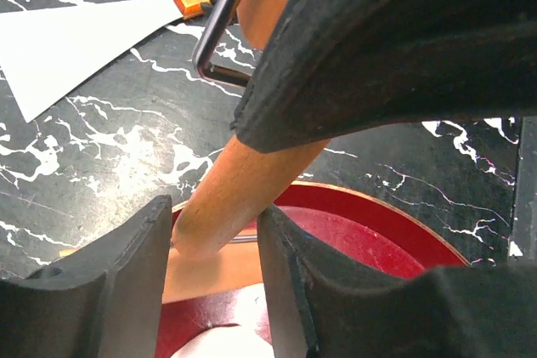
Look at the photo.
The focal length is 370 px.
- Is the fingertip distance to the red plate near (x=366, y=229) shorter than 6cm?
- no
